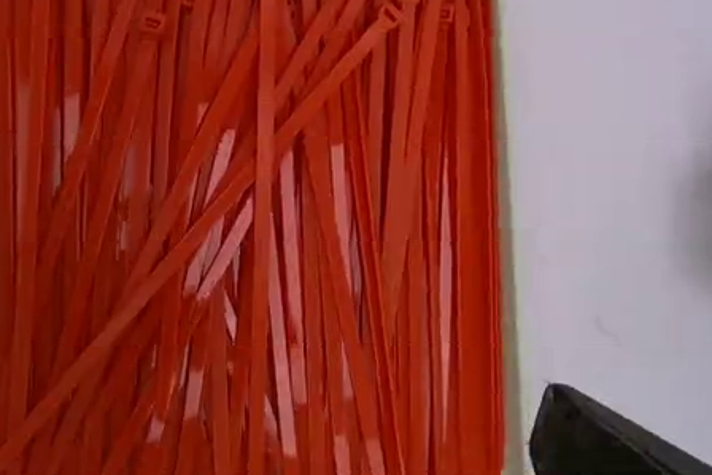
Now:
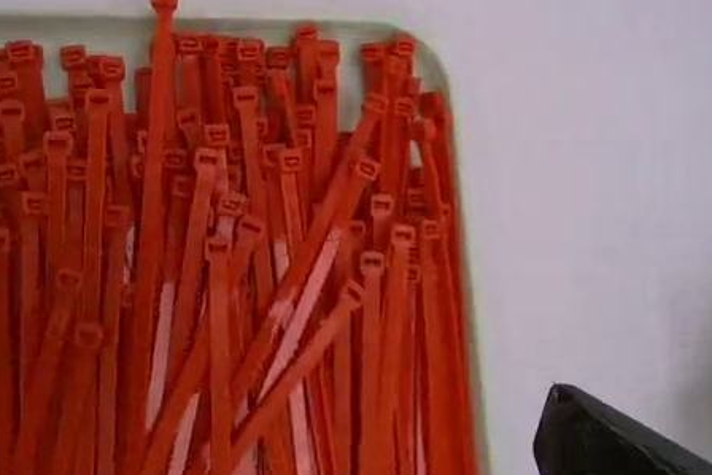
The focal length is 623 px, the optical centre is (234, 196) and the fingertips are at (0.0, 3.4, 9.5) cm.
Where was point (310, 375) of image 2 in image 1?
[349, 79]
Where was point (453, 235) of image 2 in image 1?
out of view
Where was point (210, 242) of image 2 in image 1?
out of view
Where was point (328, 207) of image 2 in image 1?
out of view
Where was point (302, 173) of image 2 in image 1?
out of view
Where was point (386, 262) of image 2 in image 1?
out of view
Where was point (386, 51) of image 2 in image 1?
out of view
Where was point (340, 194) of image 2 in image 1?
out of view
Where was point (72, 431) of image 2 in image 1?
[134, 105]
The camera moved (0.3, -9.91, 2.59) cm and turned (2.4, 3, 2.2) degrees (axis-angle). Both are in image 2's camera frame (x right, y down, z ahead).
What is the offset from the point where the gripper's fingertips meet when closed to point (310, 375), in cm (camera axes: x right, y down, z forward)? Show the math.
Match in image 1: (349, 79)
Lens distortion: small
Without the rotation = (349, 79) rotated by (-2.4, -3, -2.2) degrees = (311, 103)
Disparity in y = 103 − 375 = -272 px
Pixels from centre = 103 − 196 = -93 px
Depth = (focal length × move down − pixels from centre × move ahead) / disparity = (623 × (-9.91) − (-93) × 2.59) / (-272) = (-6173.93 − (-240.87)) / (-272) = -5933.06 / (-272) = 21.8 cm
Right of the camera = (x − centre x) × depth / focal length = (310 − 234) × 21.8 / 623 = 2.7 cm
Down from the camera = (y − centre y) × depth / focal length = (375 − 196) × 21.8 / 623 = 6.3 cm
Offset = (right, down, depth) − fingertips = (2.7, 6.3, 21.8) − (0.0, 3.4, 9.5) = (2.7, 2.9, 12.3) cm
Would closing now pinch that exact spot? no
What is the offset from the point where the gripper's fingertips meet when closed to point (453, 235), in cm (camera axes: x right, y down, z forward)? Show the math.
Match in image 1: out of view, so can't triangulate
Estimated depth ≈ 25.2 cm
Right of the camera = (x − centre x) × depth / focal length = (453 − 234) × 25.2 / 623 = 8.9 cm
Down from the camera = (y − centre y) × depth / focal length = (235 − 196) × 25.2 / 623 = 1.6 cm
Offset = (right, down, depth) − fingertips = (8.9, 1.6, 25.2) − (0.0, 3.4, 9.5) = (8.9, -1.8, 15.7) cm
Would closing now pinch that exact spot? no
